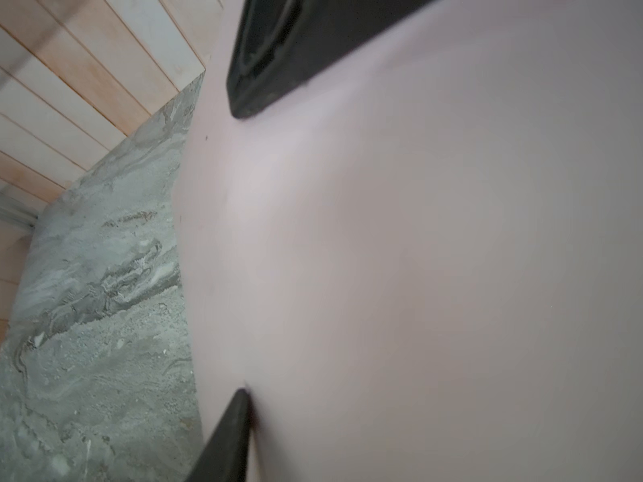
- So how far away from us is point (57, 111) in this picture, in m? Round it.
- 0.43 metres
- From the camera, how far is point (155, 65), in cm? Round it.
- 44 centimetres
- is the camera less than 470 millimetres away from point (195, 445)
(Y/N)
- Y
